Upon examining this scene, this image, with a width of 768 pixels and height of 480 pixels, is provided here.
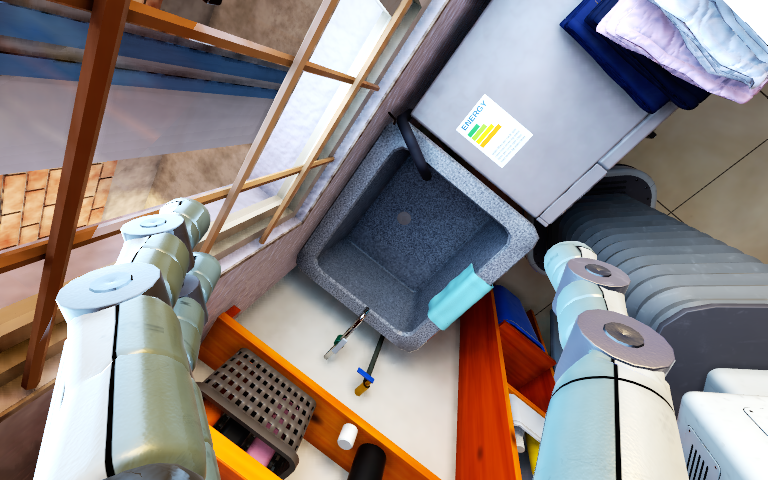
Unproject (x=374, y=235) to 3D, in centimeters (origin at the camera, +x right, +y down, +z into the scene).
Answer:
(-3.5, -1.7, 117.7)

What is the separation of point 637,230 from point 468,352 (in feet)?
2.621

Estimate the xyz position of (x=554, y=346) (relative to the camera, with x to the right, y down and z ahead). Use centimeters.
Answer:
(83.0, 51.8, 154.1)

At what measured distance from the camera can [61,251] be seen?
0.207 m

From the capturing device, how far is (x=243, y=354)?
2.263ft

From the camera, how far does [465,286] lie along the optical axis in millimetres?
906

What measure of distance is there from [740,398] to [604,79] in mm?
616

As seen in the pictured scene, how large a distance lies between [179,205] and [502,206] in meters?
0.793

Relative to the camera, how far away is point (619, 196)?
48.42 inches

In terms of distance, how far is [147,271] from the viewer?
0.236 ft

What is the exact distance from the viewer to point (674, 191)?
143.8cm

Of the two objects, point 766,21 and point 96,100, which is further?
point 766,21

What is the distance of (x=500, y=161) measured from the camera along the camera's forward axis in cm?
78.4

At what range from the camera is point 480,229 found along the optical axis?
1070 millimetres

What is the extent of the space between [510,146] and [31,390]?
87.0 centimetres

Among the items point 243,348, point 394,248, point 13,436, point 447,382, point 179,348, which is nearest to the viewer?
point 179,348

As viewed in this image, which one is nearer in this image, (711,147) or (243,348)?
(243,348)

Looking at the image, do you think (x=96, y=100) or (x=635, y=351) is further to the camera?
(x=96, y=100)

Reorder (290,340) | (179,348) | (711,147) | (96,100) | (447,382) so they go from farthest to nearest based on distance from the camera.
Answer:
(711,147) → (447,382) → (290,340) → (96,100) → (179,348)

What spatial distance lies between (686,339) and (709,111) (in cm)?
130.4

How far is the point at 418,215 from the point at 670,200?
1247 mm

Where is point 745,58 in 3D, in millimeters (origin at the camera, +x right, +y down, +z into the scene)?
(523, -262, 458)

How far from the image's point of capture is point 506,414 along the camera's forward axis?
955 mm
